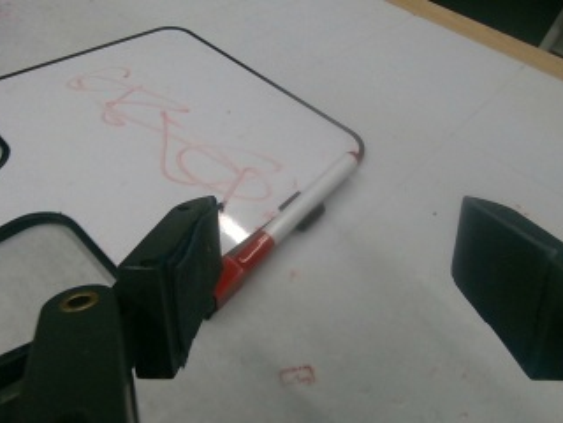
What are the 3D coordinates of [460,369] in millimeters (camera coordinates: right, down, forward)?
(78, 69, 162)

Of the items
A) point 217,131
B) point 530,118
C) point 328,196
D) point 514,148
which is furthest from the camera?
point 530,118

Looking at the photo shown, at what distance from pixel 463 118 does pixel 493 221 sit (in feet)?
0.74

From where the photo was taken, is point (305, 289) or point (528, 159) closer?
point (305, 289)

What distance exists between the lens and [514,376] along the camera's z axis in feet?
0.53

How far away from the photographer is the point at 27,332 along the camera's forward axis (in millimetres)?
159

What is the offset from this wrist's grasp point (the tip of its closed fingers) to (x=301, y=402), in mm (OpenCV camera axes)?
(-8, 68, 38)

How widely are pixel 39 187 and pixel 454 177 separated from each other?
0.777ft

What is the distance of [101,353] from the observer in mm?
58

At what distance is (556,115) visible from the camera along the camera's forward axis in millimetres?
293

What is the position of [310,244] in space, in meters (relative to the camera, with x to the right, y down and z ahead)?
(0.015, 0.017, 0.196)

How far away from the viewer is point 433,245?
0.20 metres

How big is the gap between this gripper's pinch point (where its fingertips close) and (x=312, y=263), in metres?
0.08

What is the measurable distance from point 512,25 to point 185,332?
1844 mm

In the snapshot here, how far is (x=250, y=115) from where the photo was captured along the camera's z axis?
25.4cm

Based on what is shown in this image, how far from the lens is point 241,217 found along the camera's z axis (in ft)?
0.66

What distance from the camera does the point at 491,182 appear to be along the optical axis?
238mm

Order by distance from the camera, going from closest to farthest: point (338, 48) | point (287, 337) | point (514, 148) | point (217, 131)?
point (287, 337) < point (217, 131) < point (514, 148) < point (338, 48)

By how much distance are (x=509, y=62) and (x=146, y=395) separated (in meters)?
0.39

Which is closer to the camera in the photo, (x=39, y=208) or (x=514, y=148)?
(x=39, y=208)

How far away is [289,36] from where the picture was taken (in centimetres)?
32.8

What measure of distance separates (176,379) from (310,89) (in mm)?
213

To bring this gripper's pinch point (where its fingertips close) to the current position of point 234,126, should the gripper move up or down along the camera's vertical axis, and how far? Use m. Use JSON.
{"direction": "up", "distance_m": 0.061}

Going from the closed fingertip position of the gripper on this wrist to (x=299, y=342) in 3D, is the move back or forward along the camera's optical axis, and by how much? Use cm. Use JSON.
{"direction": "forward", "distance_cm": 5.3}

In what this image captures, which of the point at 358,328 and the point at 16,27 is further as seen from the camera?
the point at 16,27

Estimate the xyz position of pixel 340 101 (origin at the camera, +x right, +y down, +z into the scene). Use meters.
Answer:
(0.043, -0.080, 0.276)

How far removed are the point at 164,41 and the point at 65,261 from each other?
196mm
